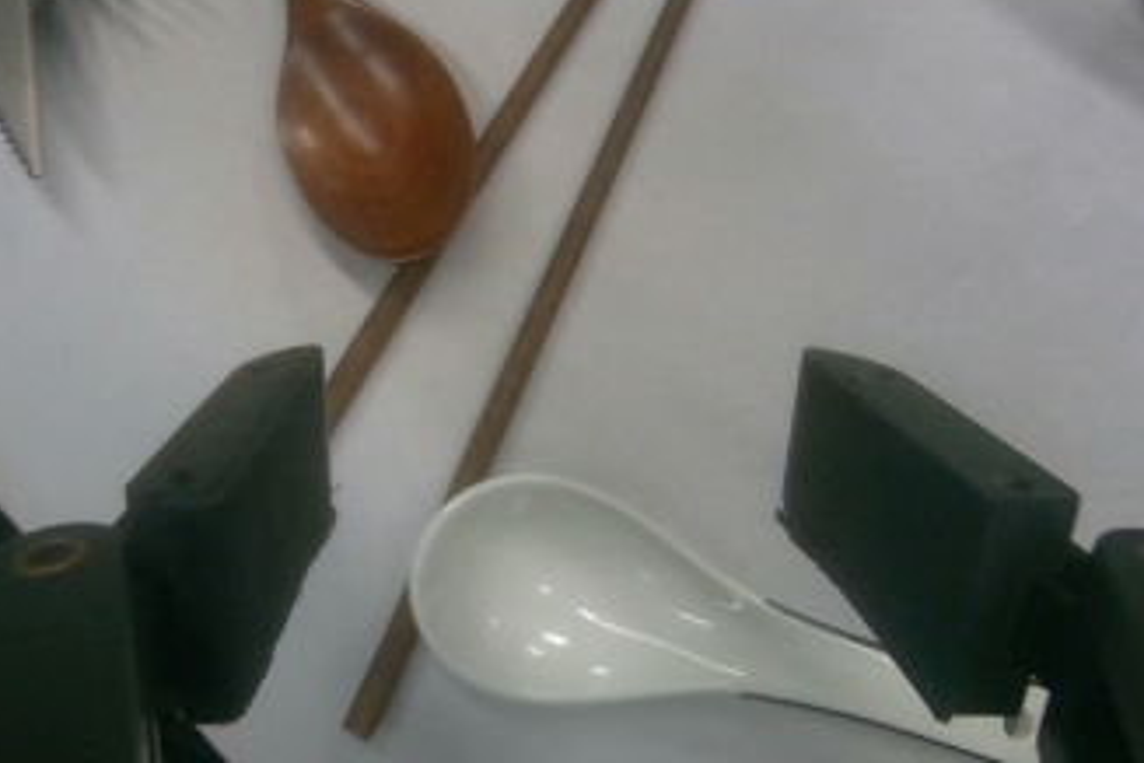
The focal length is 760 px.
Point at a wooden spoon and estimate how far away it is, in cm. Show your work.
Pixel: (372, 117)
Edges: (276, 95), (454, 86)
Apparent span = sqrt((454 - 276)^2 + (95 - 86)^2) = 178 px
Real span: about 3.9 cm
Depth = focal length * real span / apparent span = 760 * 3.9 / 178 = 16.7 cm
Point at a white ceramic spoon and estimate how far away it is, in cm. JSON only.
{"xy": [575, 610], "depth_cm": 14.9}
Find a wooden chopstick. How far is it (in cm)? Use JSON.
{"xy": [400, 638], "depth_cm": 15.9}
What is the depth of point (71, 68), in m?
0.188
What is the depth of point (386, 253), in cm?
15.7
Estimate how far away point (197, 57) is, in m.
0.186
